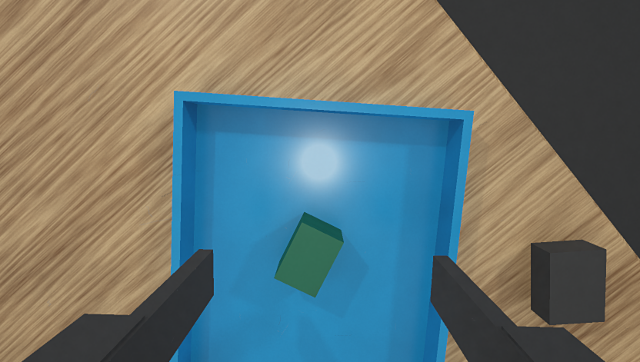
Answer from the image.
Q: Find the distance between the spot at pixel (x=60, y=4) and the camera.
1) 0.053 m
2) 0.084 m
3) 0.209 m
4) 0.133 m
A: 3
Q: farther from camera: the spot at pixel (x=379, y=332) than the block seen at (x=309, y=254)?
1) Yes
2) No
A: 1
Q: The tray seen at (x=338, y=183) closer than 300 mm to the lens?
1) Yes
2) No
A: 1
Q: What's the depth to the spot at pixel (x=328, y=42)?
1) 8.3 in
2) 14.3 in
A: 1
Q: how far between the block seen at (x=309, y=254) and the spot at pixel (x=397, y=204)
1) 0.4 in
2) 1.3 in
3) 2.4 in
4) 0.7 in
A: 3
